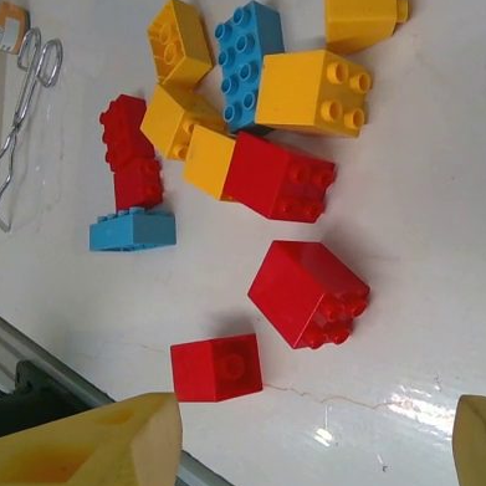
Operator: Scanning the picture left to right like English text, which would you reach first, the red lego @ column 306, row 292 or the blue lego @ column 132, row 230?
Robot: the blue lego
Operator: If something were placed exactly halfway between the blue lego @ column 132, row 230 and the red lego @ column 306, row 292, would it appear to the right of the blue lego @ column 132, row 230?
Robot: yes
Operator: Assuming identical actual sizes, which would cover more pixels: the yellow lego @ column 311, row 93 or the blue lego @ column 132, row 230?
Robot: the yellow lego
